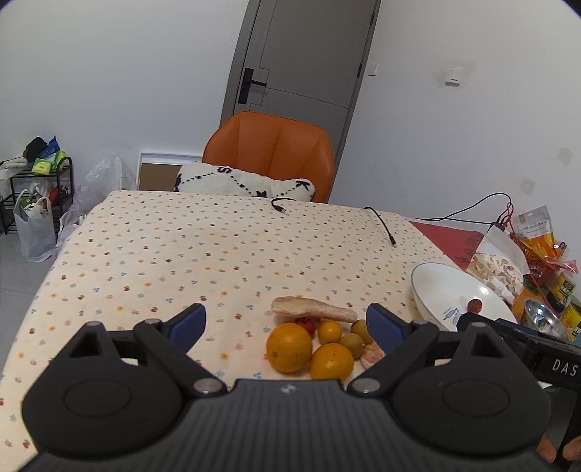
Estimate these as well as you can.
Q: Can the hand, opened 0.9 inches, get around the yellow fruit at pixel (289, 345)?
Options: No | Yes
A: No
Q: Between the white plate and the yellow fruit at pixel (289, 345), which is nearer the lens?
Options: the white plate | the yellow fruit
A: the yellow fruit
